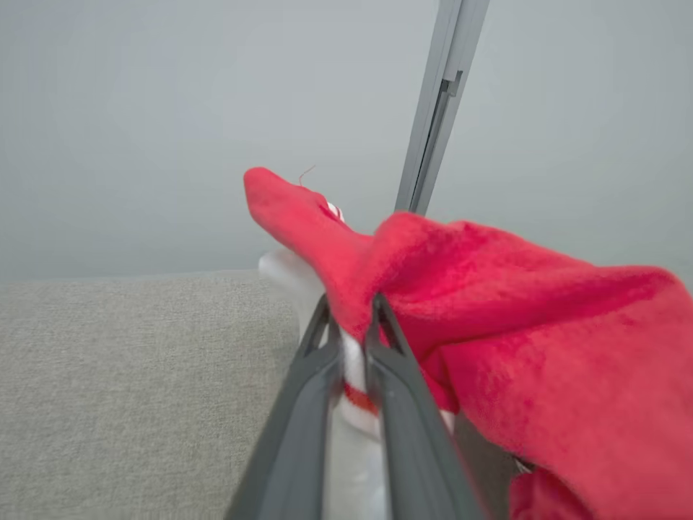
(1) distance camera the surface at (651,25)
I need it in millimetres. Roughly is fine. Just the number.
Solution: 511
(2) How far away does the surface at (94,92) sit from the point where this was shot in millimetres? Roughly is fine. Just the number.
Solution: 434
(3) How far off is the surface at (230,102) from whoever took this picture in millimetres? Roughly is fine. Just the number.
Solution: 471
